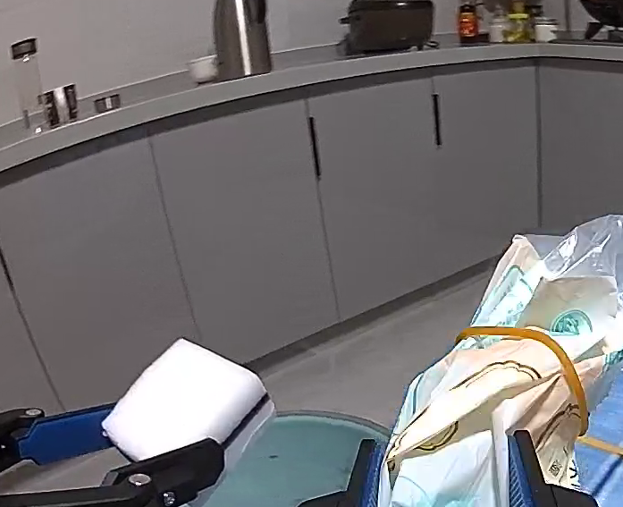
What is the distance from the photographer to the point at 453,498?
0.336 feet

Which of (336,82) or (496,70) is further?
(496,70)

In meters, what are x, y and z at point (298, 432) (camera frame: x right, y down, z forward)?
(-0.012, 0.126, 0.382)

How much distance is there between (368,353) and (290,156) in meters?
0.586

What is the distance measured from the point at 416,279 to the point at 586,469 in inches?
55.92

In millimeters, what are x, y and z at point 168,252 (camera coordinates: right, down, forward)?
(-334, -7, 1257)

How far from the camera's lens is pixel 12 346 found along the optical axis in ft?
3.647

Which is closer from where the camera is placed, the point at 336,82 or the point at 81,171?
the point at 81,171

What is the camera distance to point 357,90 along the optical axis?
4.528 ft

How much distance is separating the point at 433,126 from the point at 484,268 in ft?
1.853

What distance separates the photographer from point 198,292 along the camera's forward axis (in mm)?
1324

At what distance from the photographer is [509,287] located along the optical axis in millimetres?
148

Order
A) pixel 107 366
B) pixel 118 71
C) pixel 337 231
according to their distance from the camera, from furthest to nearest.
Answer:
pixel 118 71
pixel 337 231
pixel 107 366

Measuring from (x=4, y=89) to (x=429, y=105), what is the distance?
1286 millimetres

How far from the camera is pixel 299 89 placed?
1306 millimetres

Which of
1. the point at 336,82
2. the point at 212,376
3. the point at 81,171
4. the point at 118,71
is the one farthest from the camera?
the point at 118,71

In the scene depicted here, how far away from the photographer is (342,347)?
1579 mm

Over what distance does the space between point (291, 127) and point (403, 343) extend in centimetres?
68.2

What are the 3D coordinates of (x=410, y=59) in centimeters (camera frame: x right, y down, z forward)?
(24.7, -52.8, 141.5)

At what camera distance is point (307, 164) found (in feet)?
4.508

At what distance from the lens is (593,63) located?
145.3cm

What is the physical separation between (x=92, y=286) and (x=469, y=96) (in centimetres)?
116.0

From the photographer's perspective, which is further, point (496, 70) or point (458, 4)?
point (458, 4)
